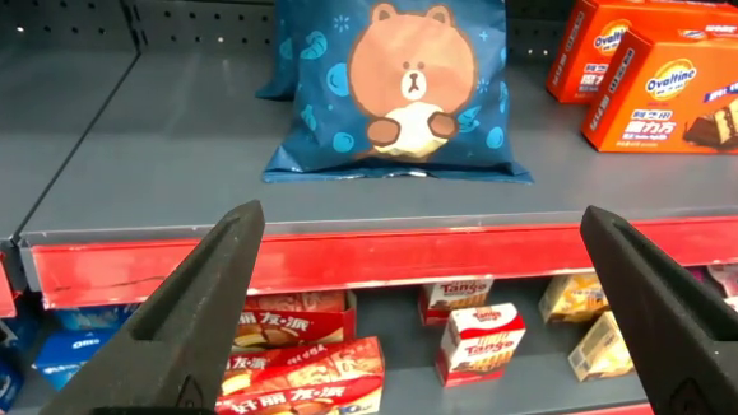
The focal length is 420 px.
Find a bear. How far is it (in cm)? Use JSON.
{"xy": [413, 68], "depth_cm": 27.1}
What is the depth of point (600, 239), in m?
0.112
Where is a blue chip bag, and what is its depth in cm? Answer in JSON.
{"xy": [279, 88], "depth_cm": 39.0}
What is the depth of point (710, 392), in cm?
7.2
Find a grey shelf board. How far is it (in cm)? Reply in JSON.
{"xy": [50, 84], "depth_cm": 38.4}
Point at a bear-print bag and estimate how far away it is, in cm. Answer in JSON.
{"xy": [402, 102], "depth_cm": 27.7}
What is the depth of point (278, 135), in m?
0.357
